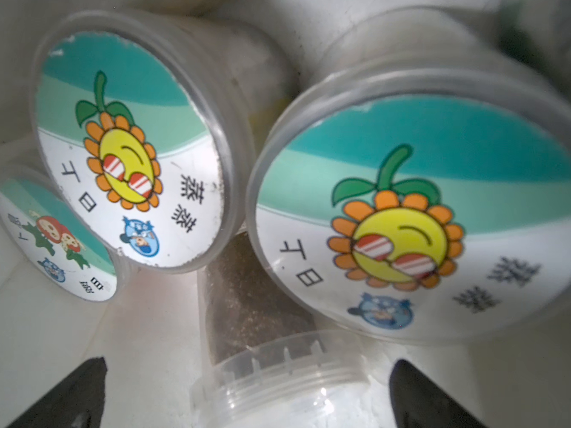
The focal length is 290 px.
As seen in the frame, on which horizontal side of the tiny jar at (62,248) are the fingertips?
right

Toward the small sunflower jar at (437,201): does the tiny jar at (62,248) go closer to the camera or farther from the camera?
closer

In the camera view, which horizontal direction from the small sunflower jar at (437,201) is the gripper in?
left

